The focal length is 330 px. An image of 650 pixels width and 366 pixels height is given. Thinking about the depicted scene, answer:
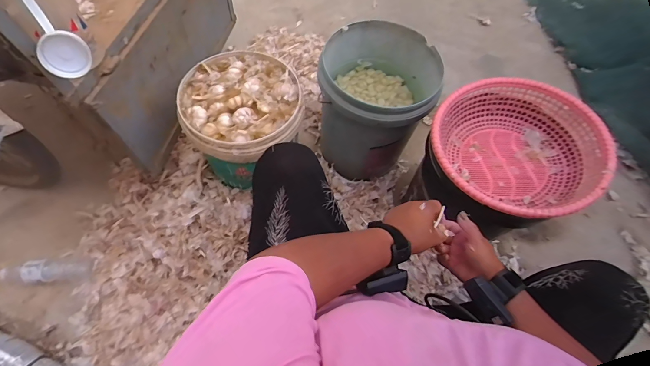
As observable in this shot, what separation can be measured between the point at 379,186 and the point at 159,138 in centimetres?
62.5

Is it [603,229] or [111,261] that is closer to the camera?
[111,261]

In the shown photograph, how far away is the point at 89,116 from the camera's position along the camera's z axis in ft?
2.068

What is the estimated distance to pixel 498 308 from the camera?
1.479ft

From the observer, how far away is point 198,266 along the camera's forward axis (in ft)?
2.719

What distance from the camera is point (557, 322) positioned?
45.3 centimetres

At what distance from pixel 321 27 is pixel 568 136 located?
107.8cm

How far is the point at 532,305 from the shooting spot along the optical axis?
0.465 metres

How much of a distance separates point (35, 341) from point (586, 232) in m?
1.513

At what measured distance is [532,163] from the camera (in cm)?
73.5

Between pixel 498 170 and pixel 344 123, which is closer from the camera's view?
pixel 498 170

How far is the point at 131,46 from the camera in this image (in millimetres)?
697

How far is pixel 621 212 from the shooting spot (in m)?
1.044

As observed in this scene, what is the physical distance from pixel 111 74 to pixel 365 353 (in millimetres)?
713

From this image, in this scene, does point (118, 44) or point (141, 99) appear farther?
point (141, 99)

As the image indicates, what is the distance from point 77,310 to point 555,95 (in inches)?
48.97

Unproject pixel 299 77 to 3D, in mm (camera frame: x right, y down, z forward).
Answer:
(-95, -390, 1222)

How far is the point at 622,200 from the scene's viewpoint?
1.051 m

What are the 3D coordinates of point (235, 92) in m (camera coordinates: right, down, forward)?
(-0.214, -0.215, 0.790)

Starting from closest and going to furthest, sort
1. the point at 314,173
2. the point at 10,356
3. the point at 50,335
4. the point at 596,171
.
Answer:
the point at 314,173, the point at 596,171, the point at 10,356, the point at 50,335

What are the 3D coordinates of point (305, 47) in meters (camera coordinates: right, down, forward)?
(-0.079, -0.531, 1.301)

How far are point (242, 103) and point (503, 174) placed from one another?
2.002ft

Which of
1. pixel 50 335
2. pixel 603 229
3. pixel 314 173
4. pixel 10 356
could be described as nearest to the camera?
pixel 314 173
